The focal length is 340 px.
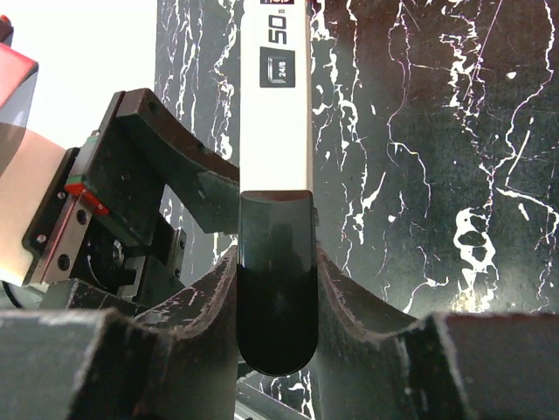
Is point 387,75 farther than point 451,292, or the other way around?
point 387,75

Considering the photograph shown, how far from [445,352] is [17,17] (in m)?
0.720

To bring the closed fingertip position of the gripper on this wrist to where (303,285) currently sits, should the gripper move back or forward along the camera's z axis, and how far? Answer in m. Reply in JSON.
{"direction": "back", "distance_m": 0.032}

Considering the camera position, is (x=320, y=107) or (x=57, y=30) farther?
(x=57, y=30)

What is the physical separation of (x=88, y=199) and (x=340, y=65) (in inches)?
10.38

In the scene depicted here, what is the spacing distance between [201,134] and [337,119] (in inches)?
9.76

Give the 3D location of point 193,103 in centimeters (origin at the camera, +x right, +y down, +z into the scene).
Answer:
(-13.7, -16.7, 52.0)

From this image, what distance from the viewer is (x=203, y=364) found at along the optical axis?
7.4 cm

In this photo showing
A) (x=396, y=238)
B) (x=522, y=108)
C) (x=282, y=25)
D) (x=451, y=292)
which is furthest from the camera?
(x=396, y=238)

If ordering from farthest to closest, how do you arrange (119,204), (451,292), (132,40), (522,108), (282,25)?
(132,40)
(451,292)
(522,108)
(119,204)
(282,25)

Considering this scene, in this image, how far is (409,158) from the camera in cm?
27.0

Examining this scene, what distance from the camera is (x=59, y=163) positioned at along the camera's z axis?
13.6cm

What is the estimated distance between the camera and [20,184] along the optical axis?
0.121 m

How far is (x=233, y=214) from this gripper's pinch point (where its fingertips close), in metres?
0.066

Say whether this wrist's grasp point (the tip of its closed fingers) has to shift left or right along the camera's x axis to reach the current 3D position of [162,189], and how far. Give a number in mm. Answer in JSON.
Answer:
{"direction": "left", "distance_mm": 64}

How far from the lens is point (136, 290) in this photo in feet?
0.515

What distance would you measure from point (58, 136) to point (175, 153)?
511 millimetres

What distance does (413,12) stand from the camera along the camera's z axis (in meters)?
0.270

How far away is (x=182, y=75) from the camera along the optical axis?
0.552 m

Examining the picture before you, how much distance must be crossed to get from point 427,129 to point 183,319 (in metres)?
0.243

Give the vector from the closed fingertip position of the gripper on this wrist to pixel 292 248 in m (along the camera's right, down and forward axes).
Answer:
(0.005, -0.007, -0.033)

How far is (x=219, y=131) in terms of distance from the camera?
0.465 m

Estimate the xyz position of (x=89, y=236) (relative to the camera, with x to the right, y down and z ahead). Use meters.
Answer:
(-0.084, 0.010, 0.147)

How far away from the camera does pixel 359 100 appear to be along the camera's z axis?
0.305 m

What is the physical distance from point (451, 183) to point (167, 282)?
203mm

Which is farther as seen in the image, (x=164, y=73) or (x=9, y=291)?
(x=164, y=73)

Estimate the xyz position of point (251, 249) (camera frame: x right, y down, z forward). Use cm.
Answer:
(-1.0, 1.2, 11.6)
